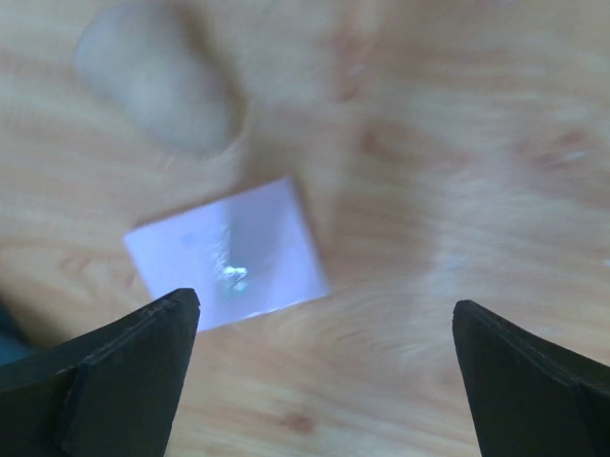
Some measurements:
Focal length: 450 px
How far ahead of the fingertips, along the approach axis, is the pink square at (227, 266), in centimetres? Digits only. 3.5
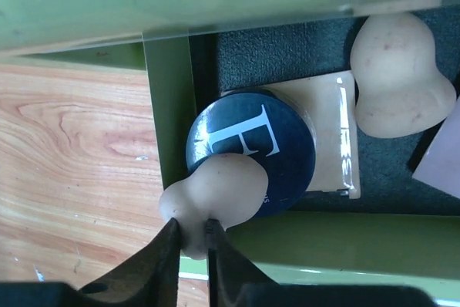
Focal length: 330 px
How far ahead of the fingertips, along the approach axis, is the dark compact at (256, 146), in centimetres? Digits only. 3.3
